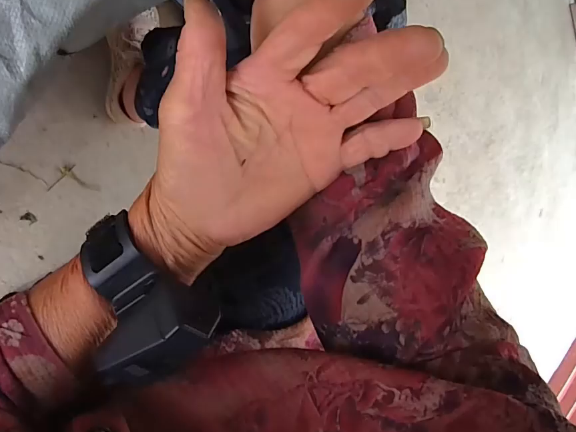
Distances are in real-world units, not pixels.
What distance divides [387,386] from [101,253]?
0.153 m

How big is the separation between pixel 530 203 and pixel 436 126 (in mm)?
887

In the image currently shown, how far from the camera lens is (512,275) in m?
1.655

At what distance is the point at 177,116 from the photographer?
0.166m

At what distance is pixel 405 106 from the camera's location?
0.720 feet

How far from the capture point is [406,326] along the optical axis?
0.604 ft

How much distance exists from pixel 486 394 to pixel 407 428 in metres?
0.039

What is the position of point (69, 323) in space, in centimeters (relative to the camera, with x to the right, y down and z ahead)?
(-11.2, 6.0, 18.9)

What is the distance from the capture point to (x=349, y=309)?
20.4 centimetres

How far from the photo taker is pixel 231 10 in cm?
20.6

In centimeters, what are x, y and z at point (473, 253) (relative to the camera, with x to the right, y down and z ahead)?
(9.8, 2.0, 19.8)

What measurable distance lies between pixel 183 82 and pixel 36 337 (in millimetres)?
155

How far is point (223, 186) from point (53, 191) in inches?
21.31

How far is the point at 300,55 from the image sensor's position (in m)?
0.163

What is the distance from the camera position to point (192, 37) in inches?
6.05

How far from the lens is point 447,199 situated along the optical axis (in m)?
1.176

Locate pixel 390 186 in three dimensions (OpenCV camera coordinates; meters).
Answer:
(0.053, -0.014, 0.208)
